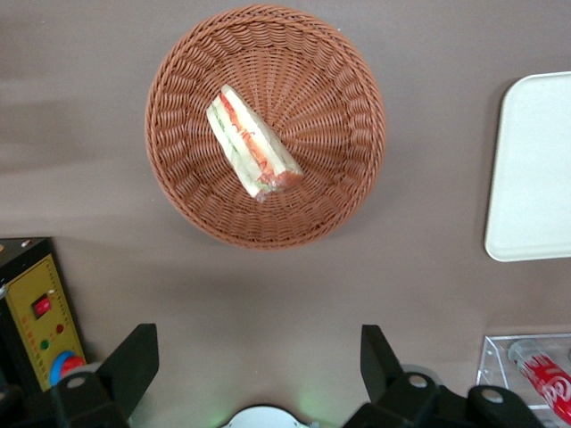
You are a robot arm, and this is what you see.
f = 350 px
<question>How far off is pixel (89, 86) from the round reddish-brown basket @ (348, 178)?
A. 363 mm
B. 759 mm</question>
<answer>A</answer>
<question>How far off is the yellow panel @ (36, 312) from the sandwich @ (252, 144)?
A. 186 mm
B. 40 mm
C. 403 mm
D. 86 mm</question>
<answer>C</answer>
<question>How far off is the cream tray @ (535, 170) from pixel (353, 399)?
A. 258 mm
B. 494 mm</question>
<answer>B</answer>
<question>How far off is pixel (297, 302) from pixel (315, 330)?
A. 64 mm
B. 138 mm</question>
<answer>A</answer>
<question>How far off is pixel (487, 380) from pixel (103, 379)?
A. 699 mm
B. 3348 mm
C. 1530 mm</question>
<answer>A</answer>
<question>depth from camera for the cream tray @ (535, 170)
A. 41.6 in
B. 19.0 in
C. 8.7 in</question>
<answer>B</answer>
